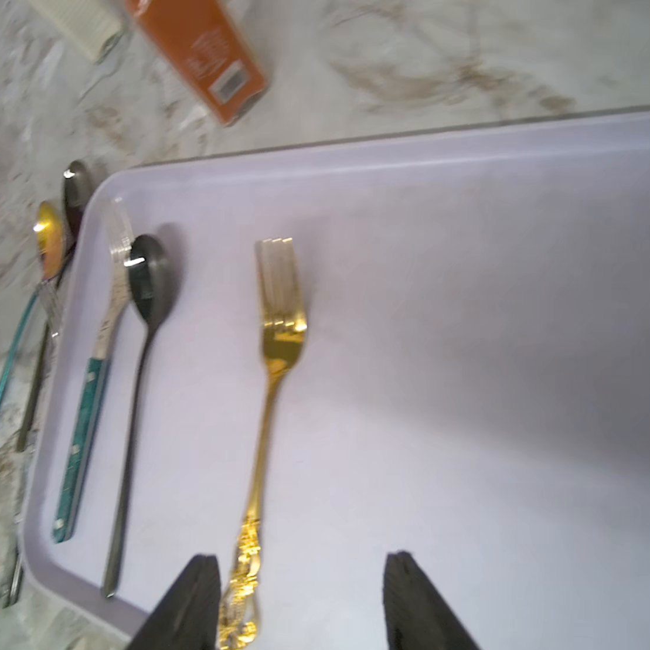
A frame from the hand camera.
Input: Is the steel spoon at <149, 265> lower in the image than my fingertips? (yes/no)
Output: No
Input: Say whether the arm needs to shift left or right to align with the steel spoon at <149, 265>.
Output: Left
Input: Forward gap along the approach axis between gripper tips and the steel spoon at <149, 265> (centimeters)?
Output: Approximately 17.6 centimeters
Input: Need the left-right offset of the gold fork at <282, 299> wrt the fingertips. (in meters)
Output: Left by 0.013 meters
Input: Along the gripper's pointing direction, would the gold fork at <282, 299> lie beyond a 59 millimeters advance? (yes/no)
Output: Yes
